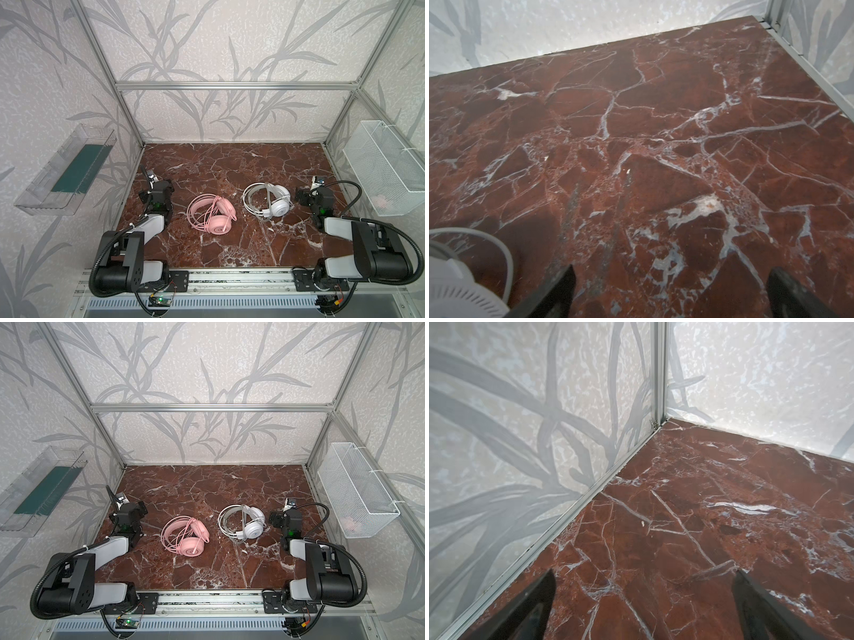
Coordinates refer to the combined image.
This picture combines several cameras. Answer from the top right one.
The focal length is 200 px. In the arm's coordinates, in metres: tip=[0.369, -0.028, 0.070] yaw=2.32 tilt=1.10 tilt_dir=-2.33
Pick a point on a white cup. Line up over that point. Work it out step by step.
White cup: at (442, 295)
Going straight down, the gripper lands at: (676, 289)
Error right in the picture ~ -0.118 m
Error up in the picture ~ -0.006 m
Picture right, in the arm's axes = (cos(yaw), sin(yaw)) = (cos(2.32), sin(2.32)) = (-0.681, 0.732)
Picture up, in the arm's axes = (-sin(yaw), cos(yaw)) = (-0.732, -0.681)
Move = error right * picture right + error up * picture up = -0.118 * (-0.681, 0.732) + (-0.006) * (-0.732, -0.681) = (0.085, -0.082) m
Target = tip + move = (0.369, -0.028) + (0.085, -0.082) = (0.454, -0.110) m
Distance to move = sqrt(0.085**2 + (-0.082)**2) = 0.118 m
Lined up before the move (within 0.02 m)? 0.118 >= 0.02, so no
